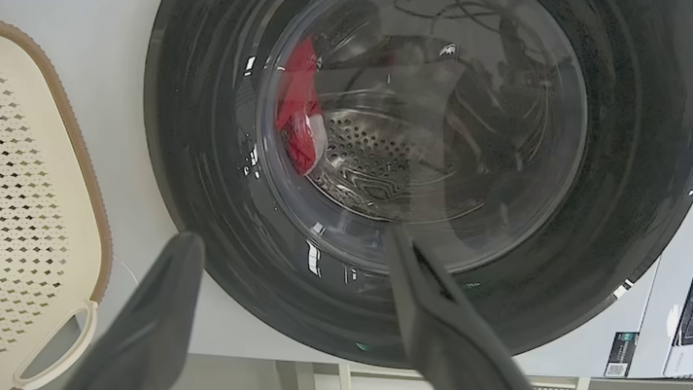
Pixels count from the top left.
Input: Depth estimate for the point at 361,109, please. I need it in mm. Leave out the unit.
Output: 489
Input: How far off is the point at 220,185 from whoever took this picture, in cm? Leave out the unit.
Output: 42.3
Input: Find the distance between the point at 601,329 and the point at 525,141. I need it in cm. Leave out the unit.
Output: 22.9
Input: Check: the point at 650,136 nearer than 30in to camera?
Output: Yes.
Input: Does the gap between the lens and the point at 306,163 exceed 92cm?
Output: No.
